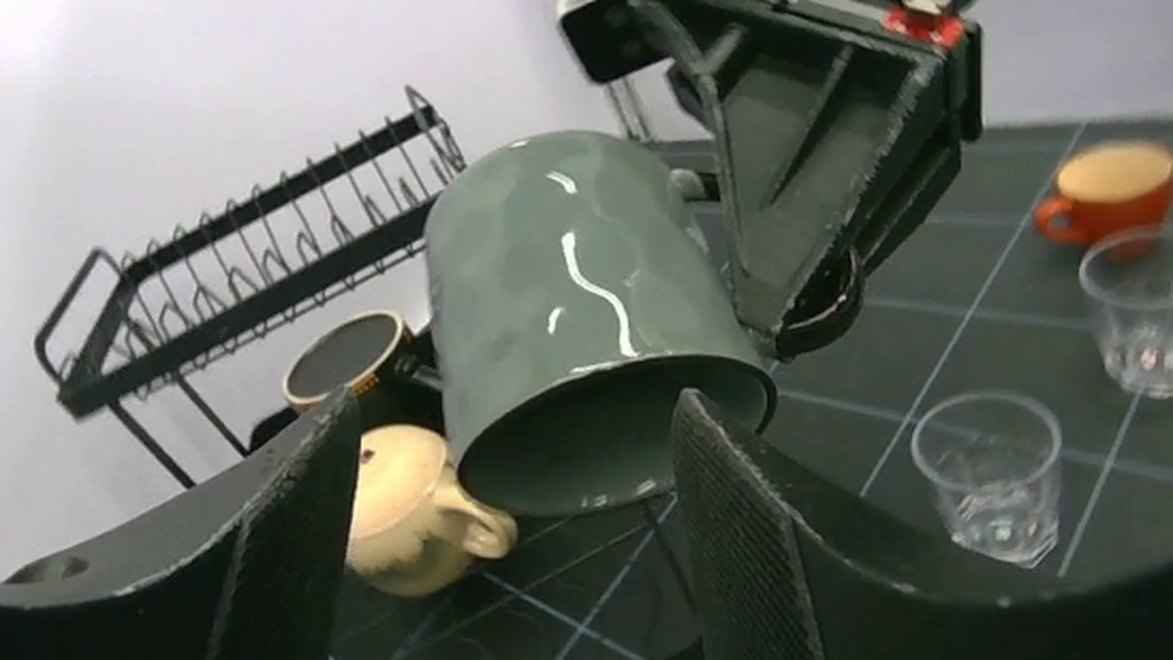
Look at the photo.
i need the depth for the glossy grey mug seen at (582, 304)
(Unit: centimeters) Approximately 20.5 centimeters.
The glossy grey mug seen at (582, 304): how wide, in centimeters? Around 7.8 centimeters across.
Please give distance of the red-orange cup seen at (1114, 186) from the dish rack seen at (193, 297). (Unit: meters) That's roughly 0.704 meters.
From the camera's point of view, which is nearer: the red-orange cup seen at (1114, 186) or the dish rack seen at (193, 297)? The red-orange cup, I think.
